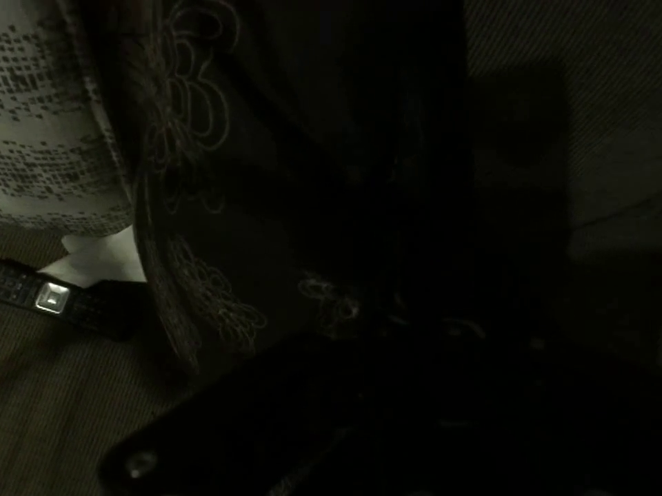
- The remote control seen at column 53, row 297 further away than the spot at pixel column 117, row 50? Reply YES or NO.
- YES.
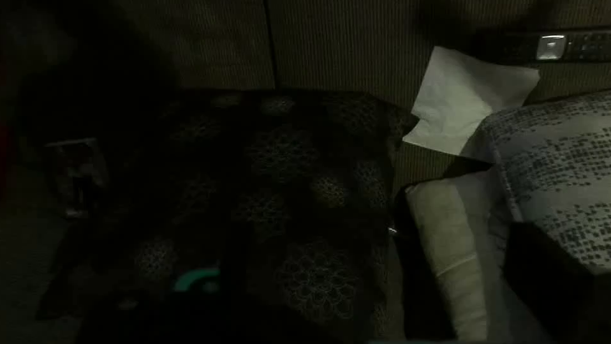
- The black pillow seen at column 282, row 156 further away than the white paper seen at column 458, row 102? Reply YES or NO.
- NO.
